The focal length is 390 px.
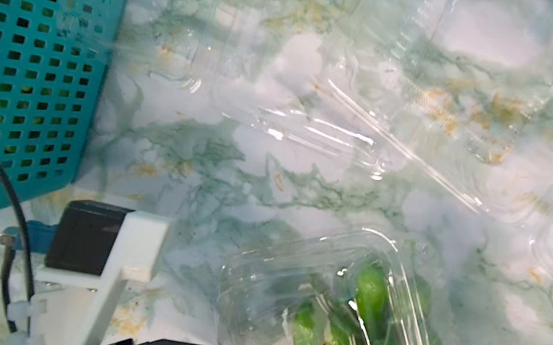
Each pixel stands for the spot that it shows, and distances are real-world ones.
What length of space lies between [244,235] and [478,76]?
198 millimetres

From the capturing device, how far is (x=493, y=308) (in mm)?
214

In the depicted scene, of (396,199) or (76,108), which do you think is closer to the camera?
(396,199)

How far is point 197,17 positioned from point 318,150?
143 millimetres

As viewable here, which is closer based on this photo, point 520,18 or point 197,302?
point 520,18

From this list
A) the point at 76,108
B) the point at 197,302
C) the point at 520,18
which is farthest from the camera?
the point at 76,108

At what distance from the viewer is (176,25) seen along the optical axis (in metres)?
0.34

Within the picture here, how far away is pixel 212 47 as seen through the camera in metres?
0.32

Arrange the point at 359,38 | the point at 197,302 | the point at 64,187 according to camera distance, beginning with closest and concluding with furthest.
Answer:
1. the point at 359,38
2. the point at 197,302
3. the point at 64,187

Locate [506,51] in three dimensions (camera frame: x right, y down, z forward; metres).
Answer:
(0.141, -0.071, 0.207)

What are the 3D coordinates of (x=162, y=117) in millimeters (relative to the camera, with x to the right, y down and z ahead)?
(-83, -41, 346)

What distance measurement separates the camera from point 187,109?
334 mm

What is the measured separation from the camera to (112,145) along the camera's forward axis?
375 mm

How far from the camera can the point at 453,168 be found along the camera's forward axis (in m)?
0.23

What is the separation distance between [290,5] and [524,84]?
0.17 meters

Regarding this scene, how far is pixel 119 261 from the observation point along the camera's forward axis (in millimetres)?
228

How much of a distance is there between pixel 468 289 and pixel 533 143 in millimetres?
95

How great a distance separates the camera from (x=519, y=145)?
204 mm

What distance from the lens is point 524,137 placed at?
7.99 inches

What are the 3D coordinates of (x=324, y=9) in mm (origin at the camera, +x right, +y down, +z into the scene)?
(35, -108, 272)

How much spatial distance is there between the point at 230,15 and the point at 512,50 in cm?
21.0

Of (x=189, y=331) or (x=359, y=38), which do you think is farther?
(x=189, y=331)

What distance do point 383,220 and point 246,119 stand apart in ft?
0.41
